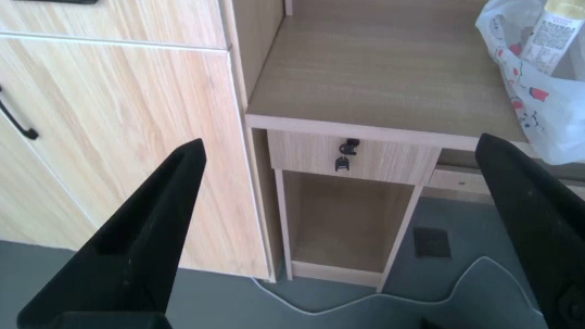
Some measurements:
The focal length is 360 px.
- the shopping bag @ x=569, y=111 distance from lens: 42.4 centimeters
- the point at x=455, y=202 camera depth: 111.9 centimeters
- estimated depth of the point at x=200, y=97: 51.8 centimeters
- the point at x=194, y=70/the point at x=124, y=163 closer to camera: the point at x=194, y=70
